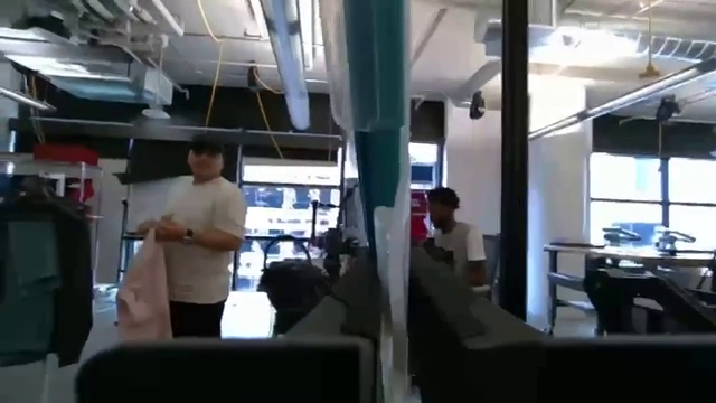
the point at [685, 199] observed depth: 4.3 m.
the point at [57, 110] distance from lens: 4.5 m.
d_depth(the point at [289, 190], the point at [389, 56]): 4.3 m.
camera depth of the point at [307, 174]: 4.5 m.
